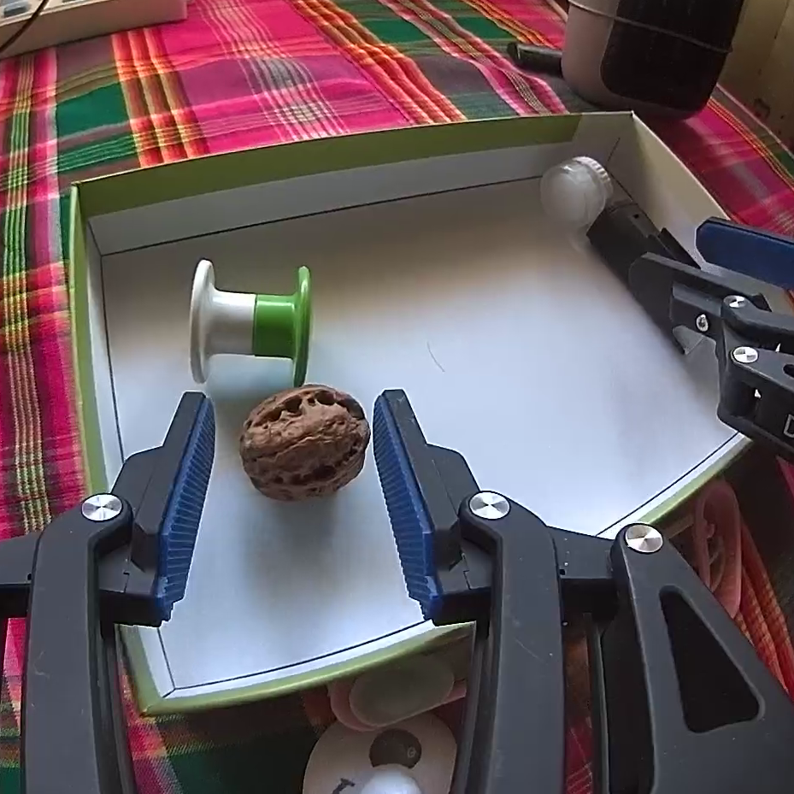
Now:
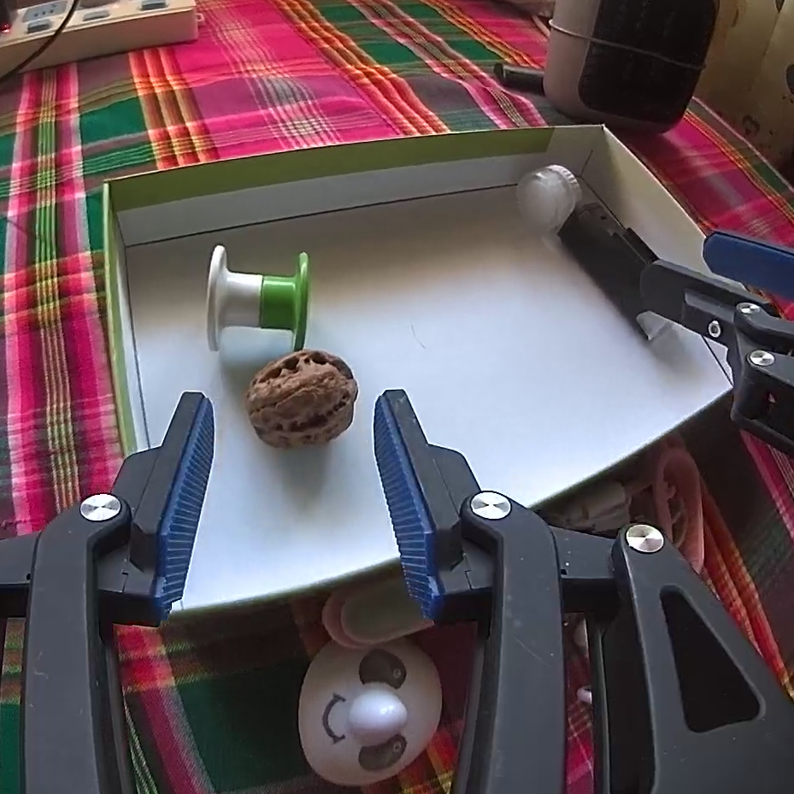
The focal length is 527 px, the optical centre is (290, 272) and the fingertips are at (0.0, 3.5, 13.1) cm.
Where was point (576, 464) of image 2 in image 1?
[610, 502]
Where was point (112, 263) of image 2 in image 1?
[80, 280]
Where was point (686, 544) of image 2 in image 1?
[723, 584]
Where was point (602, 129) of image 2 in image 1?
[631, 116]
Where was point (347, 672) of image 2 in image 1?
[357, 756]
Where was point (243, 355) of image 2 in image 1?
[234, 386]
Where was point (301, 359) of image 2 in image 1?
[304, 399]
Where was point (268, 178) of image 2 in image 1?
[263, 174]
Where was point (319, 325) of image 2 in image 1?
[322, 346]
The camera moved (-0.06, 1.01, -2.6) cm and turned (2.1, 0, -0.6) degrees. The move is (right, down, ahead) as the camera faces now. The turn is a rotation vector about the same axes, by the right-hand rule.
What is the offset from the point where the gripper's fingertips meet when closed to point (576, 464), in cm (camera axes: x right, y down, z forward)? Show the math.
Same point in image 1: (610, 502)
Lens distortion: too large to triangulate
Depth ≈ 15.2 cm
Right of the camera ≈ 9.7 cm
Down from the camera ≈ 6.5 cm
Offset = (right, down, depth) - fingertips = (9.7, 6.5, 15.2) - (0.0, 3.5, 13.1) = (9.7, 3.0, 2.1) cm
Between the fingers? no
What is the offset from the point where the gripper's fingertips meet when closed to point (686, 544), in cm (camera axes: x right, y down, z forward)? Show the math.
Same point in image 1: (723, 584)
Lens distortion: too large to triangulate
Depth ≈ 11.8 cm
Right of the camera ≈ 12.9 cm
Down from the camera ≈ 8.8 cm
Offset = (right, down, depth) - fingertips = (12.9, 8.8, 11.8) - (0.0, 3.5, 13.1) = (12.9, 5.3, -1.3) cm
Between the fingers? no
